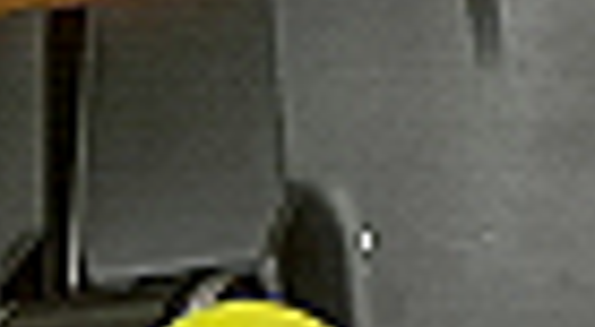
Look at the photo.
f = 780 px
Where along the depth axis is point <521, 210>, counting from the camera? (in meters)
0.424 m

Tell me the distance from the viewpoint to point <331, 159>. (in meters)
0.473 m

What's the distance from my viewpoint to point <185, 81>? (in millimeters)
585 mm

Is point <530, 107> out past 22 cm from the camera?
Yes

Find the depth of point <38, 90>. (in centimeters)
59.4 cm

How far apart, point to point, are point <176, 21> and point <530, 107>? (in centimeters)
29.4 cm

